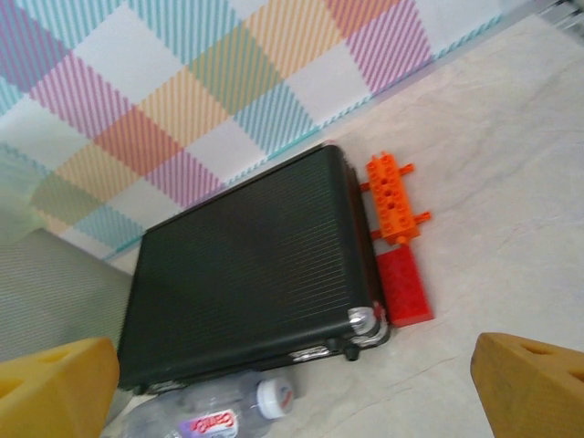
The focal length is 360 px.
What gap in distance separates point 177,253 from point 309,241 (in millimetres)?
181

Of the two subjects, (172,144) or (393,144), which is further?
(172,144)

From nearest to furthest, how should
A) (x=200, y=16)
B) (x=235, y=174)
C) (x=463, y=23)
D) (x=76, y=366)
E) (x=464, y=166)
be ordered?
(x=76, y=366) → (x=464, y=166) → (x=200, y=16) → (x=463, y=23) → (x=235, y=174)

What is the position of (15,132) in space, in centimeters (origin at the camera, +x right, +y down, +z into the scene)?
(-35.8, -11.5, 46.6)

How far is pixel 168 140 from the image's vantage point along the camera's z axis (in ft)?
1.663

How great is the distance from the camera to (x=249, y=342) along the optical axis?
0.306m

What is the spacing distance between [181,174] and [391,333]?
0.393m

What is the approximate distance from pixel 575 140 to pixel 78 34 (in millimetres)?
503

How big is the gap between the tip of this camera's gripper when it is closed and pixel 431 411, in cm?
22.8

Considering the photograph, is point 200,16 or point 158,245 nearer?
point 200,16

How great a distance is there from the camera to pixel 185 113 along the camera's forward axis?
1.575 ft

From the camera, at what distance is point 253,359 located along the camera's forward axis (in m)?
0.309

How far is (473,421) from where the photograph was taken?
24.8 centimetres

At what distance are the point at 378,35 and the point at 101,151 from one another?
40.3 centimetres

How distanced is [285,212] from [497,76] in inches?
10.74

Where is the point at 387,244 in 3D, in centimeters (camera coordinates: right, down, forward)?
(9.7, 2.3, 35.1)

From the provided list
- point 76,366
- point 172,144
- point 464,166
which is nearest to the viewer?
point 76,366

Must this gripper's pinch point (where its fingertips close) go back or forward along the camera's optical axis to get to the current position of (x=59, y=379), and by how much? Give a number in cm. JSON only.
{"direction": "back", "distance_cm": 2.1}

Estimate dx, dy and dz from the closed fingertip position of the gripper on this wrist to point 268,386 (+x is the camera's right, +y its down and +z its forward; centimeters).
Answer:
(-1.7, 10.4, 20.6)

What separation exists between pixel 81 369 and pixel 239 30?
1.371ft

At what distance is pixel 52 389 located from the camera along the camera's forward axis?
0.229 feet

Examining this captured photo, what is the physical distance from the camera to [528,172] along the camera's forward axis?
0.313 m

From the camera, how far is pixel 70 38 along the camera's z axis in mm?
393

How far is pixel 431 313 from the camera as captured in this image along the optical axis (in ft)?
0.941

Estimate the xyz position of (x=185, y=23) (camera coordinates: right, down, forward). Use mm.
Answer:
(-114, -220, 397)

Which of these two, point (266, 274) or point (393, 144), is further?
point (393, 144)

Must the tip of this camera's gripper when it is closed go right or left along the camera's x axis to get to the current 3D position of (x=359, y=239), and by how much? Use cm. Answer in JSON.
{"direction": "right", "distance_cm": 6.1}
